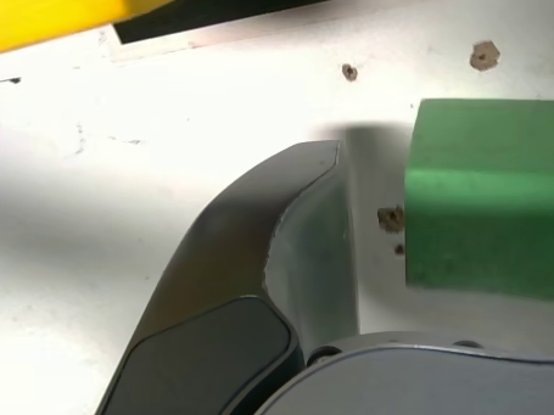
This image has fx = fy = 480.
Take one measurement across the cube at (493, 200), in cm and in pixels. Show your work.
True size: about 5.3 cm
Opposite edges: (484, 292), (505, 100)
Size in pixels = sqrt((505 - 484)^2 + (292 - 100)^2) = 193 px
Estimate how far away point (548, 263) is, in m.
0.114
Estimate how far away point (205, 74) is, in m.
0.154
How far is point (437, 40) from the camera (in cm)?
13.1
